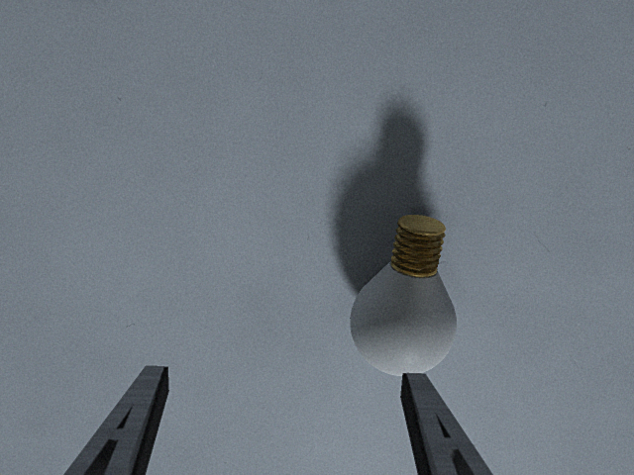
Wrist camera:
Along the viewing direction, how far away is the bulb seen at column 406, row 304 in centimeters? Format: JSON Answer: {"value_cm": 21.2}
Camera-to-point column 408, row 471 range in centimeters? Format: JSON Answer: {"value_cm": 26.8}
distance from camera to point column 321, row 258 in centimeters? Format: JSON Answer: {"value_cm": 23.4}
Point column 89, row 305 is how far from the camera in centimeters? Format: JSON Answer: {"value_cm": 23.5}
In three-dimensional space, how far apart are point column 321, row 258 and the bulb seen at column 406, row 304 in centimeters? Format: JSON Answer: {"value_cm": 3.5}
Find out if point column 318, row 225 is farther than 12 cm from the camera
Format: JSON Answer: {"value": true}
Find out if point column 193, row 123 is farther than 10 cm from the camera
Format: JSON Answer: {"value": true}
